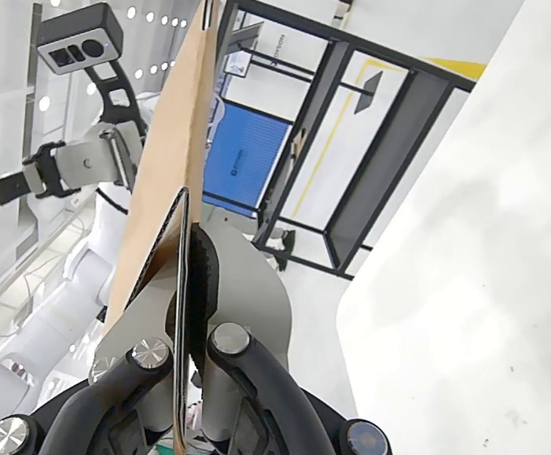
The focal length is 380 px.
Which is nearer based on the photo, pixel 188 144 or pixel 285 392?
pixel 285 392

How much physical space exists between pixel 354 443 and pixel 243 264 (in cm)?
5.5

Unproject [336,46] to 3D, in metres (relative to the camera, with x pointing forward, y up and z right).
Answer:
(1.348, 0.602, 0.190)

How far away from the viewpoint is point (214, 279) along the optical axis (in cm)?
10.4

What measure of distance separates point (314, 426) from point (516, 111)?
47.5cm

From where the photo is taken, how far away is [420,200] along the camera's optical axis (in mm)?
573

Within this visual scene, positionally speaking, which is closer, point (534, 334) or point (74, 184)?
point (74, 184)

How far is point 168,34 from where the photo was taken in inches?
237.80

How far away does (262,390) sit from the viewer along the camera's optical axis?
7.6 centimetres

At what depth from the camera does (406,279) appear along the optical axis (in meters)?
0.544

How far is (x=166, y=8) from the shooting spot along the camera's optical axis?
5936 millimetres

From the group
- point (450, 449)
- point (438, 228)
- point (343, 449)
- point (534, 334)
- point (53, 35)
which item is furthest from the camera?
point (438, 228)

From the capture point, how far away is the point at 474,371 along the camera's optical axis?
0.382 m

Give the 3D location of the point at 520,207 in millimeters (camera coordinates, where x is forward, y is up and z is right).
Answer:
(400, 17, 231)

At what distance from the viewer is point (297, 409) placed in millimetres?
73

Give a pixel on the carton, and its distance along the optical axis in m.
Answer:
[170,150], 0.122 m

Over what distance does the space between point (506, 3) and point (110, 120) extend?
1.937 metres

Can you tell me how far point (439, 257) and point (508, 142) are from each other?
0.481 ft
